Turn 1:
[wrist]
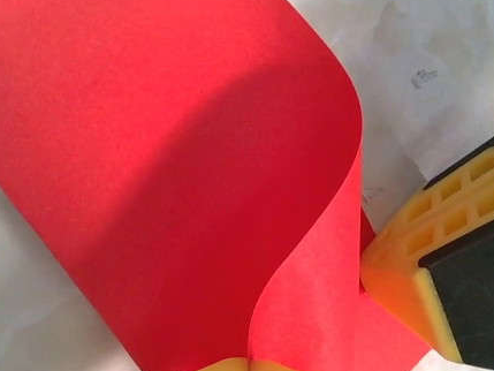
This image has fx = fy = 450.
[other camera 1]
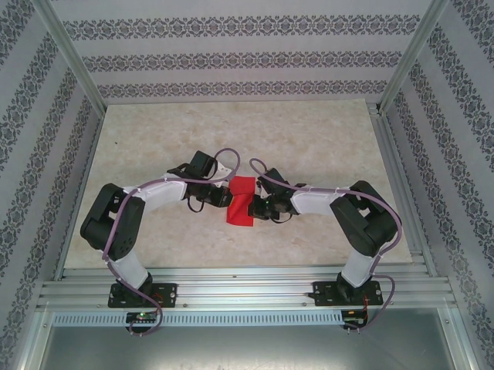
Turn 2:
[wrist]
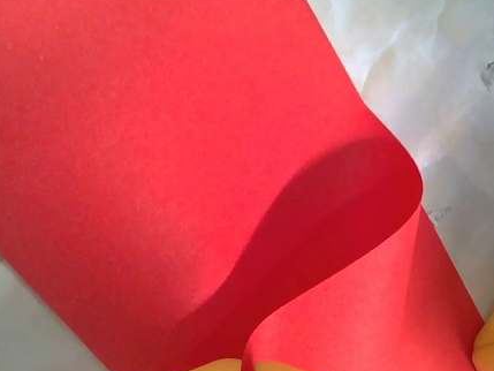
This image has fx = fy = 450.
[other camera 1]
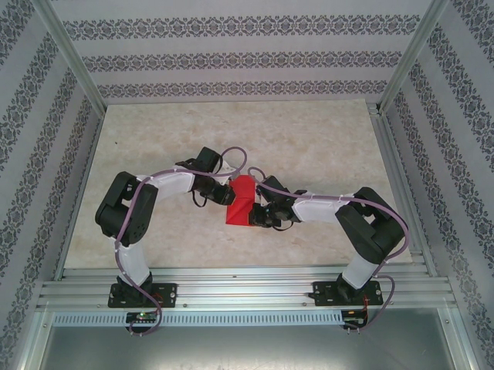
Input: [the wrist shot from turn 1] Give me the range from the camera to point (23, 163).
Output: 114 millimeters
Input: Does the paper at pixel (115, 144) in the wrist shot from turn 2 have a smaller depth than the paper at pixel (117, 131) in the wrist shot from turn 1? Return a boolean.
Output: True
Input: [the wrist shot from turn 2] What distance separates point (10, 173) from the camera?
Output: 90 millimeters
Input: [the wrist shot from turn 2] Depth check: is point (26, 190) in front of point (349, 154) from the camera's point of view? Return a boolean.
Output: True
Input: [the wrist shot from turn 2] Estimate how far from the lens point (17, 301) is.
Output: 91 millimeters
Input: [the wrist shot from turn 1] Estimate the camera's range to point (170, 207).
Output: 130 millimeters
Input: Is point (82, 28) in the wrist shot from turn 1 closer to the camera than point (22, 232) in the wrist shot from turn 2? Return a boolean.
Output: False
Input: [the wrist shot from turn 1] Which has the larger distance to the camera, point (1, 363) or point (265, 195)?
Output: Point (265, 195)
